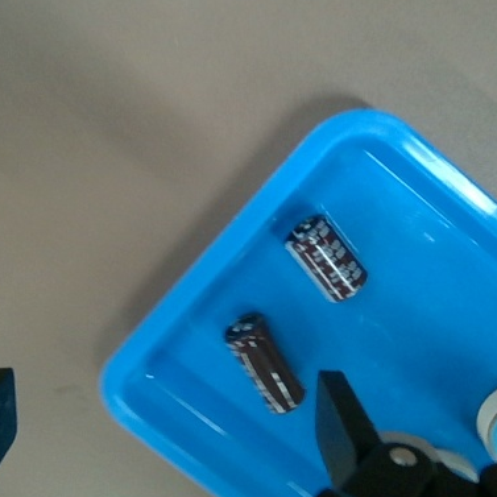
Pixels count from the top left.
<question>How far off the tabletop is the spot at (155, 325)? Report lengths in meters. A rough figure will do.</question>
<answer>Roughly 0.03 m.</answer>
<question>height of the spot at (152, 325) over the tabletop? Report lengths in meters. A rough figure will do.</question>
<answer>Roughly 0.03 m.</answer>
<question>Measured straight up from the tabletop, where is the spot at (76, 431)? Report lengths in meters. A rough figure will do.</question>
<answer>Roughly 0.00 m.</answer>
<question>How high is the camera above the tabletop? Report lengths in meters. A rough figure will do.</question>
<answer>Roughly 0.31 m.</answer>
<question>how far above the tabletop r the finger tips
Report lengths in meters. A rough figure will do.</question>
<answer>Roughly 0.17 m.</answer>
